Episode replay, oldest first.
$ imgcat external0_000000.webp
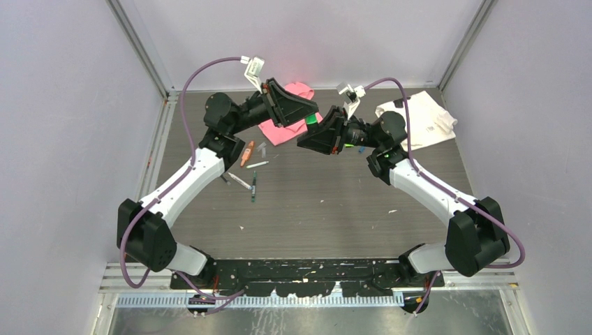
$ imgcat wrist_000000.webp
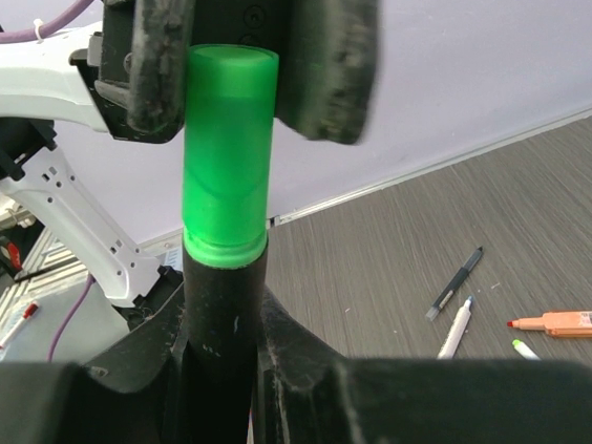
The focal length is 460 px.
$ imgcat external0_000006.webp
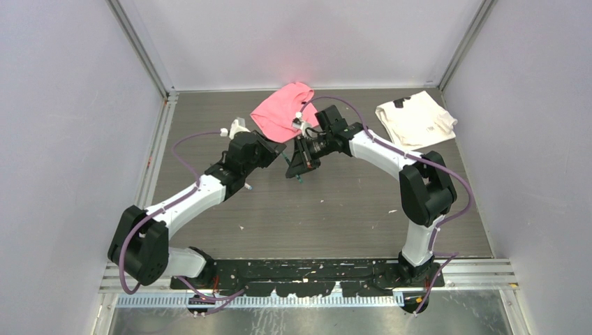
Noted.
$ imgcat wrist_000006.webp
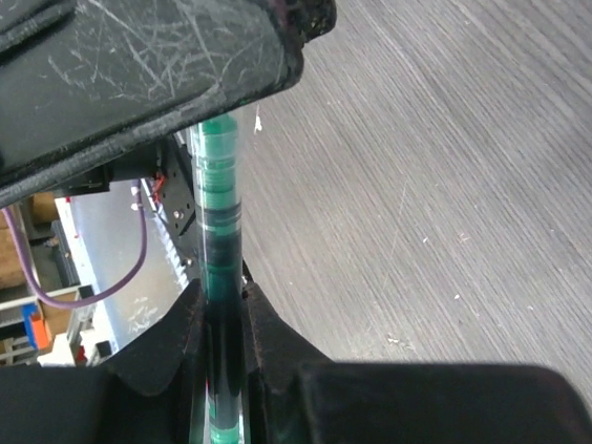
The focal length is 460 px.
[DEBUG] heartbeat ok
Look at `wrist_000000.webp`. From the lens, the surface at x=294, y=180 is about 82 cm away.
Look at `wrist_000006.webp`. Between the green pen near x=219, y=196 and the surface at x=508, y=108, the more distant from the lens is the surface at x=508, y=108.
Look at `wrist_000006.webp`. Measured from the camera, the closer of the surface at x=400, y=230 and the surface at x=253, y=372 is the surface at x=253, y=372.
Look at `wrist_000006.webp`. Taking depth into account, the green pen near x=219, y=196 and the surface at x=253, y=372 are 4 cm apart.
